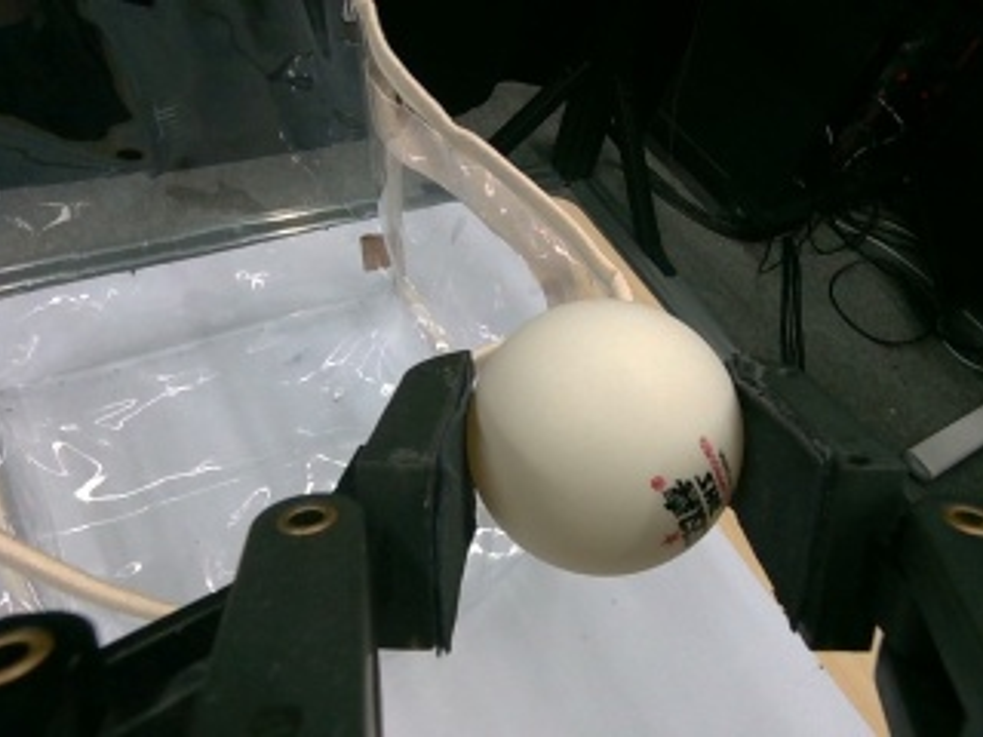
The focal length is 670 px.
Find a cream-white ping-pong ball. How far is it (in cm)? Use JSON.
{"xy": [603, 431], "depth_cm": 8.0}
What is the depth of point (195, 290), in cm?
41.7
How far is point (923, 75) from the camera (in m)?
1.546
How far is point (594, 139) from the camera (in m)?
1.508
